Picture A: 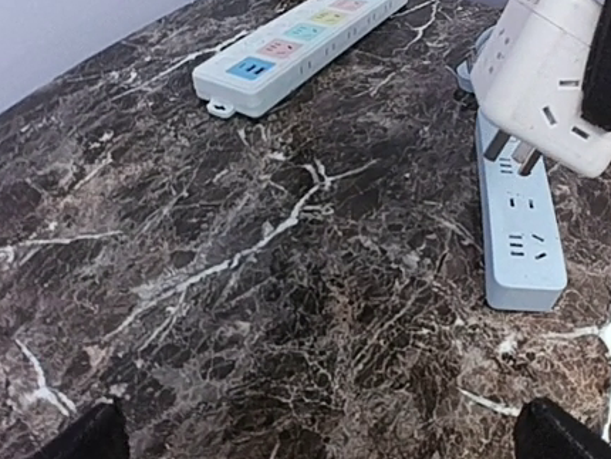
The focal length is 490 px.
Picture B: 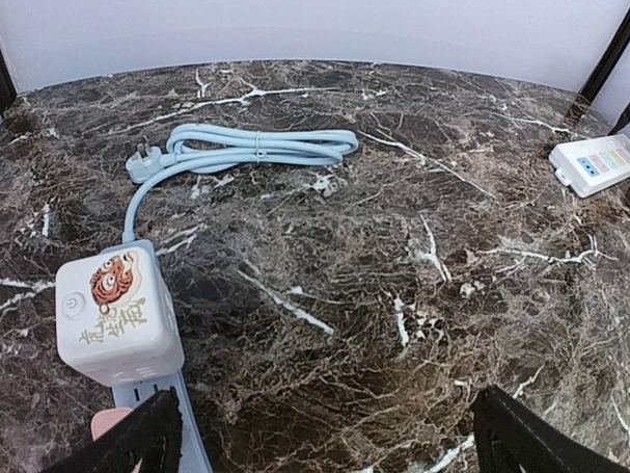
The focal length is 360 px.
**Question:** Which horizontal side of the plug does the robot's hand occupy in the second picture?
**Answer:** right

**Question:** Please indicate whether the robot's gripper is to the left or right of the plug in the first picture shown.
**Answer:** left

